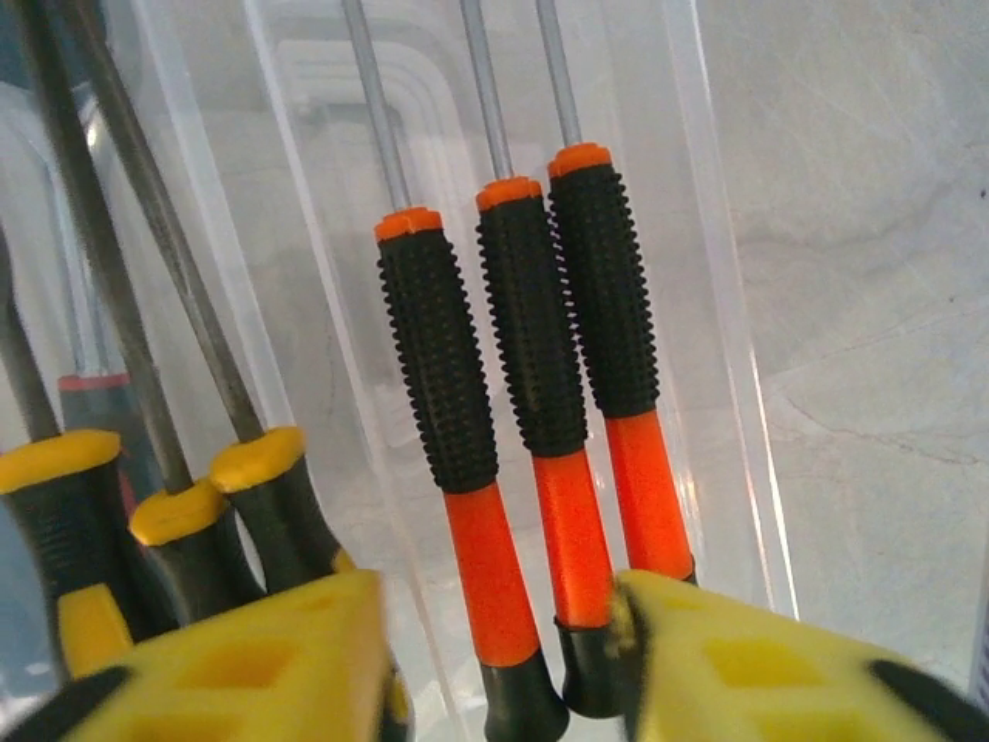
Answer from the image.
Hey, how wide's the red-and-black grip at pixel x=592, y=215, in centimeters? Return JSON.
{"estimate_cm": 1.3}
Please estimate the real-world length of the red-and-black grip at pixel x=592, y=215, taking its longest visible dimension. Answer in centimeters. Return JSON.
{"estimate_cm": 4.7}
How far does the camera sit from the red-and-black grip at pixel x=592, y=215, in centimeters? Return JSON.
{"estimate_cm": 10.0}
